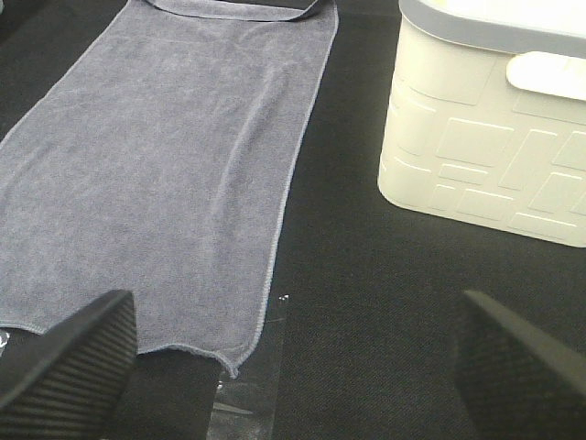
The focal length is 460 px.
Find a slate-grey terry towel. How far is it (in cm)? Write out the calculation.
Pixel: (145, 174)
Edge pixels: (11, 130), (287, 188)
Apparent span = sqrt((287 - 11)^2 + (188 - 130)^2) = 282 px
Real span ≈ 30.8 cm
Distance = focal length * real span / apparent span = 460 * 30.8 / 282 = 50.2 cm
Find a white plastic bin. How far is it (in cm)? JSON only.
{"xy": [485, 144], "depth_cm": 35.5}
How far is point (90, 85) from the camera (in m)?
0.556
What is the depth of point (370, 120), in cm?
53.8
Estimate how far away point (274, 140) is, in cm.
51.0
